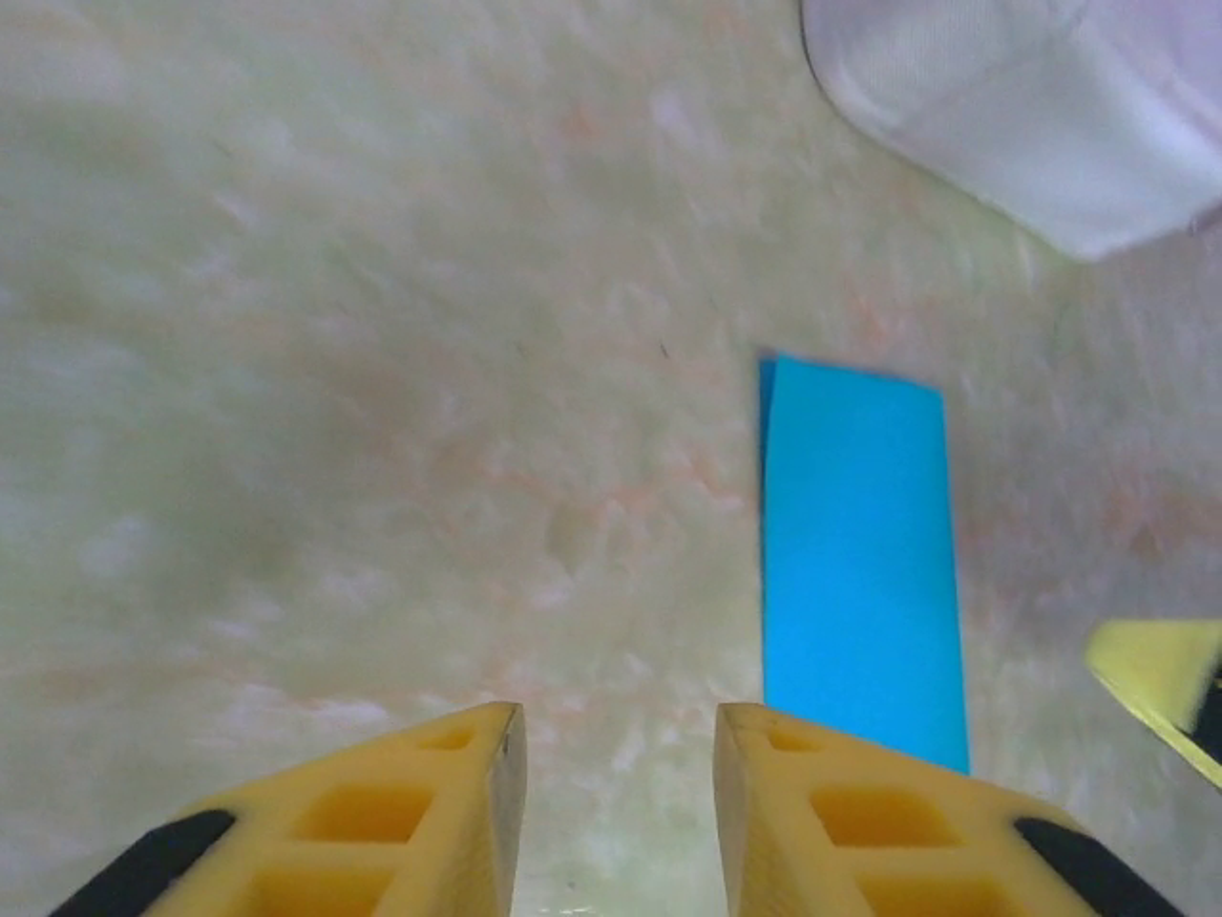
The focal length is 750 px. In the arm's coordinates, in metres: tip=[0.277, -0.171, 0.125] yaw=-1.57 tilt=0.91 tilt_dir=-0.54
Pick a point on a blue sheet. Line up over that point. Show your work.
Blue sheet: at (863, 654)
Going straight down, the gripper lands at: (372, 661)
Gap right in the picture ≈ 0.181 m
Gap up in the picture ≈ 0.002 m
Picture right, in the arm's axes = (cos(yaw), sin(yaw)) = (cos(-1.57), sin(-1.57)) = (0.001, -1.000)
Picture up, in the arm's axes = (-sin(yaw), cos(yaw)) = (1.000, 0.001)
Move = gap right × picture right + gap up × picture up = 0.181 × (0.001, -1.000) + 0.002 × (1.000, 0.001) = (0.002, -0.181) m
New position = tip + move = (0.277, -0.171) + (0.002, -0.181) = (0.279, -0.352) m
Length of the move = √(0.002² + (-0.181)²) = 0.181 m
Lined up to begin with (within 0.02 m)? 0.181 ≥ 0.02, so no
